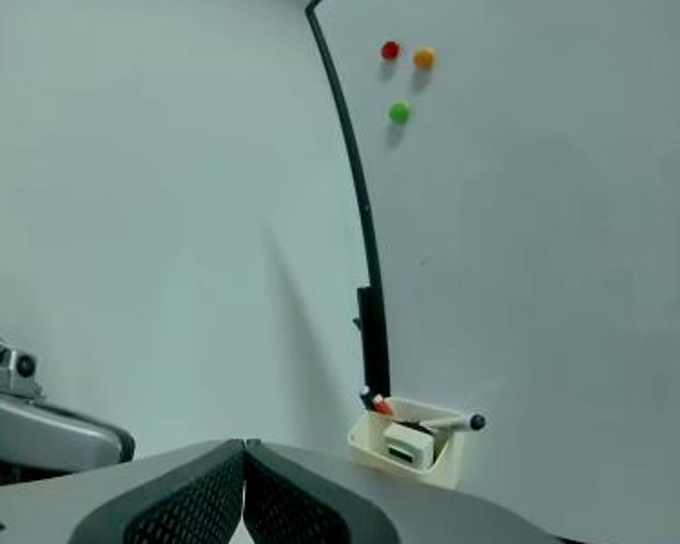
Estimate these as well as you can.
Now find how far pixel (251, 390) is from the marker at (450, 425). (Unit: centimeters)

Around 59.0 cm, point to point.

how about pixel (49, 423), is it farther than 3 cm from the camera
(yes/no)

yes

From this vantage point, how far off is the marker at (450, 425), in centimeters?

Maybe 27.2 cm.

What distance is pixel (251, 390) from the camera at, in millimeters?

That's 700 mm.

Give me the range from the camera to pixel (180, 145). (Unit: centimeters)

Depth: 65.9 cm.

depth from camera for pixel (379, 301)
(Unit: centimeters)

Maybe 41.1 cm.

